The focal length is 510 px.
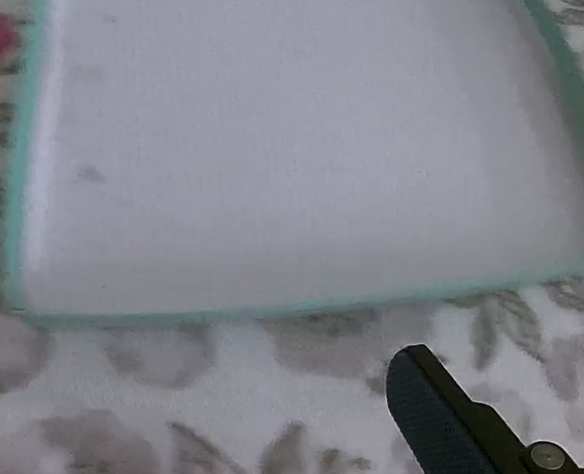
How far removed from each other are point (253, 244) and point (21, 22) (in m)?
0.189

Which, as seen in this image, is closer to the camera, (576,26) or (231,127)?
(231,127)

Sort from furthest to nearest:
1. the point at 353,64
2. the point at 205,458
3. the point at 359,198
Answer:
the point at 353,64, the point at 359,198, the point at 205,458

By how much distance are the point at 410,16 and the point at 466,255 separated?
0.145 m

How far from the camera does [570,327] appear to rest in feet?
0.740

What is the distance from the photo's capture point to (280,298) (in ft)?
0.681

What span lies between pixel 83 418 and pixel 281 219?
11.7cm

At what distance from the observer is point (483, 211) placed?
0.236 metres

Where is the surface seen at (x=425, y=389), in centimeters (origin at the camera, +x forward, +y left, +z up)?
(9.6, -2.8, -3.0)

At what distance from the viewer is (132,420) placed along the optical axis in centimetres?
18.3

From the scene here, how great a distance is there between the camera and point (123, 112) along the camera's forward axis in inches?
8.98

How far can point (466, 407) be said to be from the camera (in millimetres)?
88

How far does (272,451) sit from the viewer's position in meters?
0.188

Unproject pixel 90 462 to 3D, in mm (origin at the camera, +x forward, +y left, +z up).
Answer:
(174, 73, -90)

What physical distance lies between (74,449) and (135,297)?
68 mm

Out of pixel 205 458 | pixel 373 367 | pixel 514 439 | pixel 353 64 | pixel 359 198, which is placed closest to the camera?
pixel 514 439

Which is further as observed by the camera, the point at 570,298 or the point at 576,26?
the point at 576,26

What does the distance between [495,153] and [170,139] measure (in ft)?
0.542

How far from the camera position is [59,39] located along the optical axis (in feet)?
0.782

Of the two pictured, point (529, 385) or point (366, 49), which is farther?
point (366, 49)

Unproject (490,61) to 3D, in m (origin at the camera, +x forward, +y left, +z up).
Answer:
(0.274, -0.122, 0.098)

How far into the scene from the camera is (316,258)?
0.708 feet

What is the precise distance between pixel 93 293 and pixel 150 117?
0.088 m
